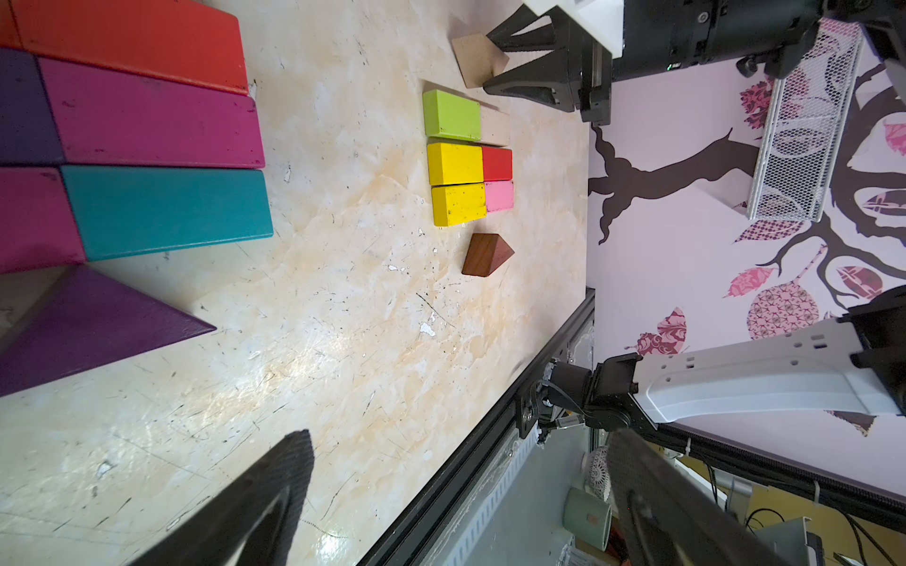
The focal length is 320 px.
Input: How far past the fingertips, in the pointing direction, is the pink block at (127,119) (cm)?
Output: approx. 5.6 cm
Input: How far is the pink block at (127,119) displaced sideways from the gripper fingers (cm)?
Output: left: 11.3 cm
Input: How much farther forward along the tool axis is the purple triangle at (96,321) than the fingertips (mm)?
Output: approx. 18 mm
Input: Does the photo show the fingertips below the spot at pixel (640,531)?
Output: no
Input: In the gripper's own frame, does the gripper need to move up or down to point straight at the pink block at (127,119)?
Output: up
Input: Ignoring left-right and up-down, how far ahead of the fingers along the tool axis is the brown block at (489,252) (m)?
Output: approx. 0.210 m
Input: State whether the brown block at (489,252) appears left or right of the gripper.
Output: right
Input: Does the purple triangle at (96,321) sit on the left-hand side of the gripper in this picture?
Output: yes
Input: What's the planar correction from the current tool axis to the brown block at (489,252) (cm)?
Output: right: 3.1 cm and down: 3.1 cm
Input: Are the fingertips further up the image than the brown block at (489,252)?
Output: no
